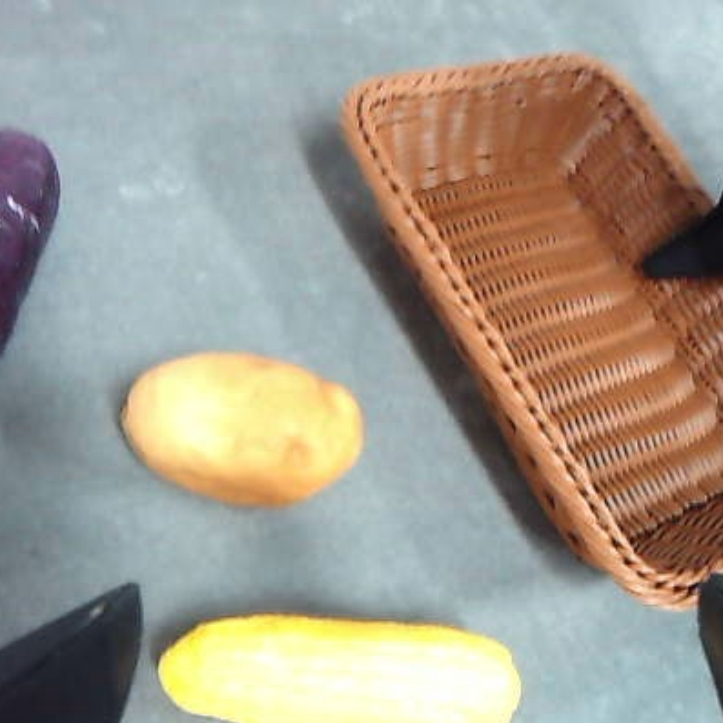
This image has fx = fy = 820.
how much to move the arm left or right and up or down so it lines up with the corn
(Unit: mm)

left by 53 and down by 109

With a tolerance of 40 millimeters, is the gripper pointed at the potato near (237, 427)?

No

Relative to the gripper, how far over to the left or right is the basket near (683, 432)? (Unit: mm)

right by 144

